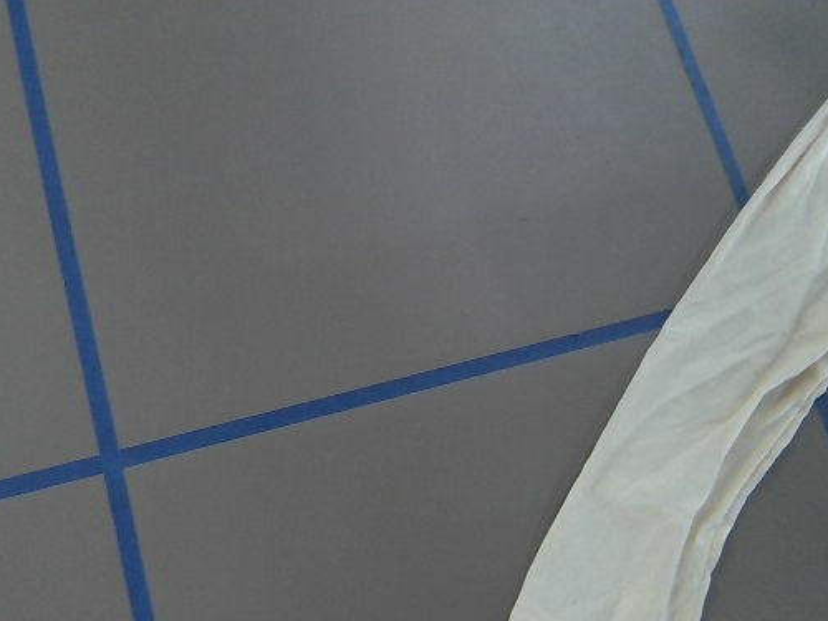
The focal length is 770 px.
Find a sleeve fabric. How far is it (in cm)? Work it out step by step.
Pixel: (805, 275)
Opposite edges: (676, 308), (822, 392)
Apparent size = √((822 − 676)² + (392 − 308)²) = 168 px
True size ≈ 9.7 cm
Distance from the camera = focal length × true size / apparent size = 770 × 9.7 / 168 = 44.5 cm
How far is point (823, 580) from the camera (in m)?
0.431
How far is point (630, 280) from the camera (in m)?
0.458
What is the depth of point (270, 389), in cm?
41.7
